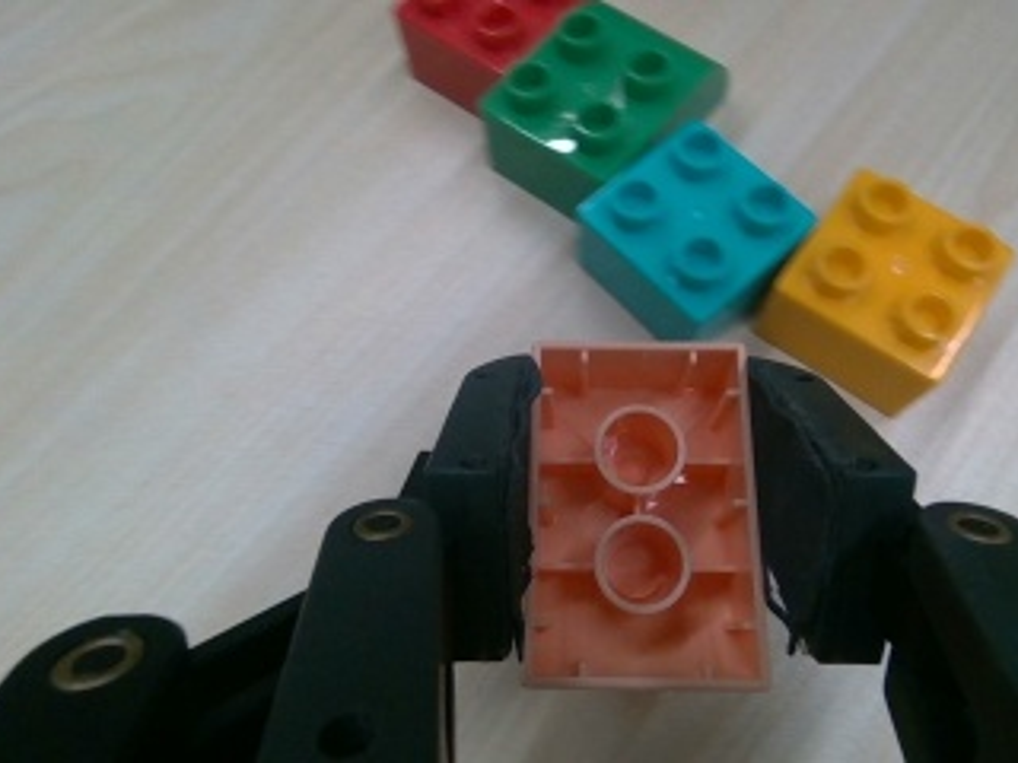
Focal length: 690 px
Turning the image 90 degrees counterclockwise, in which half would the yellow brick at (889, 287) land, top or bottom?
top
Starting above the teal brick at (698, 224), does the gripper need to move left in the image to reach the yellow brick at (889, 287)?
no
Suppose the teal brick at (698, 224) and the red brick at (469, 36) swapped spots. In the image, which side of the teal brick at (698, 224) would the red brick at (469, 36) then be on: left or right?
right
If y coordinates were measured upward from the bottom edge of the photo, which of the green brick at (599, 96) or the yellow brick at (889, 287) would have the larger y?
the green brick
